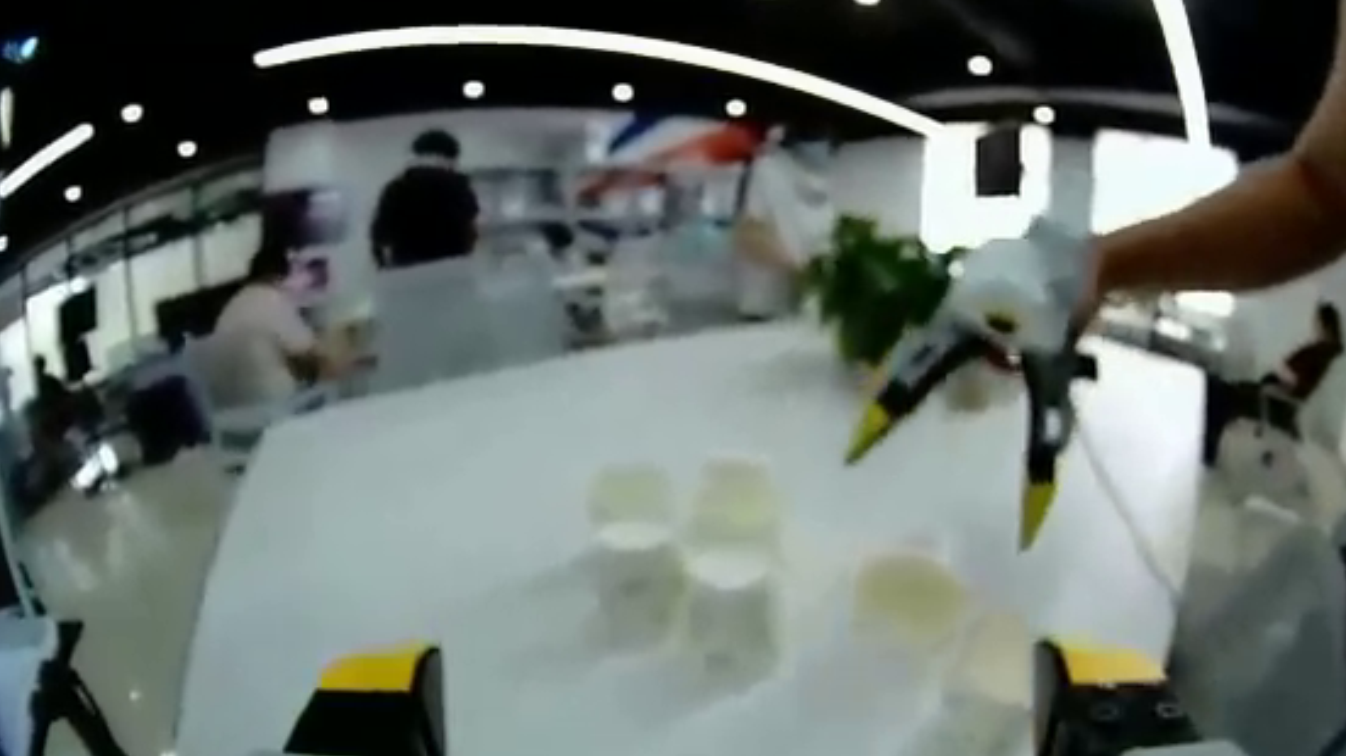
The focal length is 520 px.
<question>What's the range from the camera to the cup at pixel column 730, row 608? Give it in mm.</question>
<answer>Maybe 294 millimeters.</answer>
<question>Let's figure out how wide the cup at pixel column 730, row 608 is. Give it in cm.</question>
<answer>About 5 centimeters.</answer>
